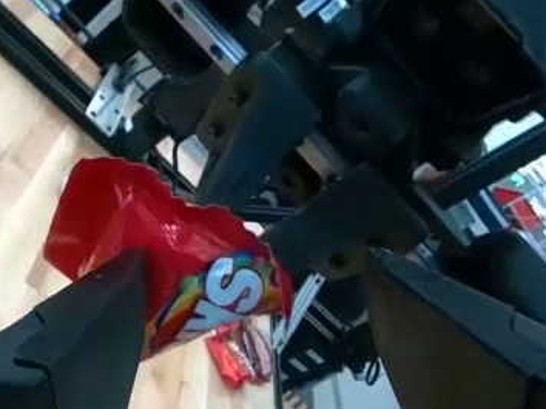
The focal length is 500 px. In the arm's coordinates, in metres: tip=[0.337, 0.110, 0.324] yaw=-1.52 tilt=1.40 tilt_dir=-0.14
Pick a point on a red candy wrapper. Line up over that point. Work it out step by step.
Red candy wrapper: pixel (219, 280)
Spot straight below the gripper: (231, 286)
Offset right in the picture ~ -0.003 m
Offset up in the picture ~ 0.001 m
Picture right, in the arm's axes = (cos(yaw), sin(yaw)) = (cos(-1.52), sin(-1.52)) = (0.051, -0.999)
Picture up, in the arm's axes = (-sin(yaw), cos(yaw)) = (0.999, 0.051)
Move = offset right * picture right + offset up * picture up = -0.003 * (0.051, -0.999) + 0.001 * (0.999, 0.051) = (0.001, 0.003) m
New position = tip + move = (0.337, 0.110) + (0.001, 0.003) = (0.338, 0.113) m
Distance to move = sqrt(0.001**2 + 0.003**2) = 0.003 m
Lined up already (within 0.02 m)? 0.003 < 0.02, so yes
